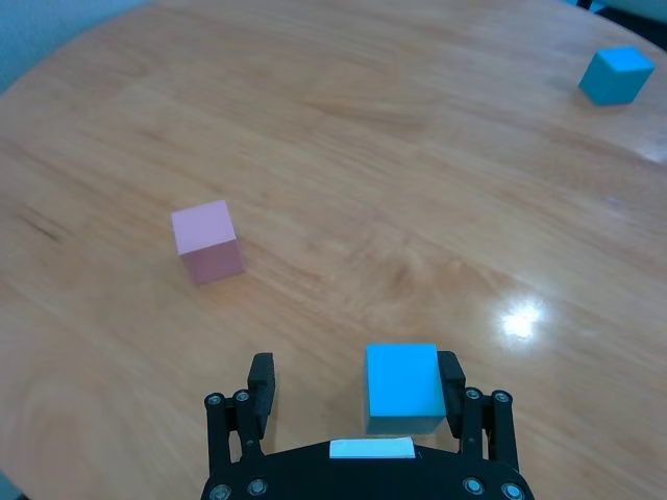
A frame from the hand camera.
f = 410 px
Is the pink block near x=206, y=244's width bigger than 2.2in?
no

I need the length of the pink block near x=206, y=244. Give it in inches.
1.6

